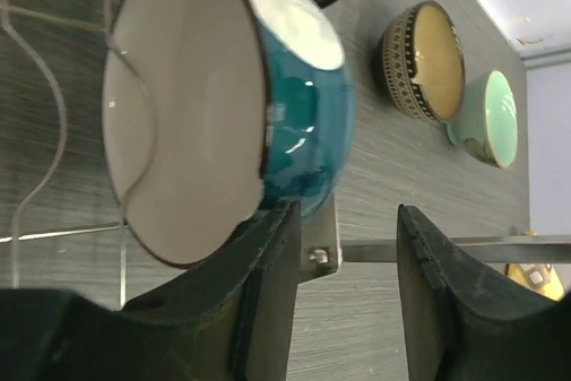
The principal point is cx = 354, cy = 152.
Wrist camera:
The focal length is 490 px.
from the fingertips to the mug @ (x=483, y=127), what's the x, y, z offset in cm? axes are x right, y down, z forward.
(14.3, -4.5, 38.3)
